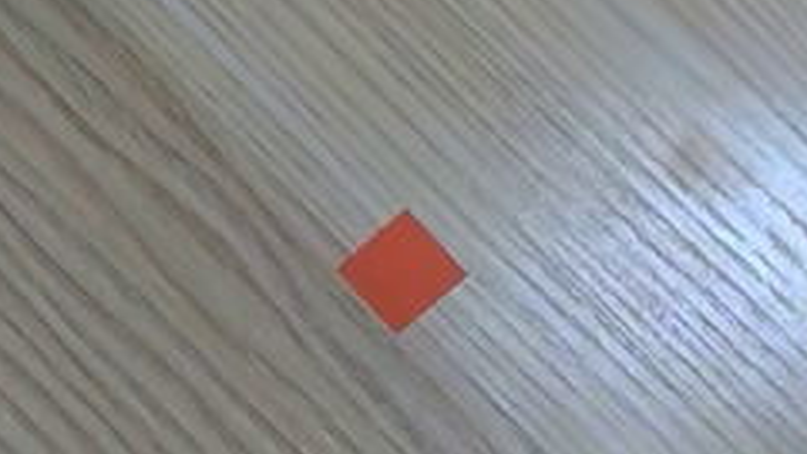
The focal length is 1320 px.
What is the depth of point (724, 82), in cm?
30.0
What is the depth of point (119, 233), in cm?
26.6
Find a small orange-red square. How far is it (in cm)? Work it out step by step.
Location: (401, 274)
Edge pixels: (368, 240), (432, 304)
Size in pixels = sqrt((432 - 368)**2 + (304 - 240)**2) = 91 px
Real size ~ 1.9 cm
Depth = focal length * real size / size in pixels = 1320 * 1.9 / 91 = 27.6 cm
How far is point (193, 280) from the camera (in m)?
0.27
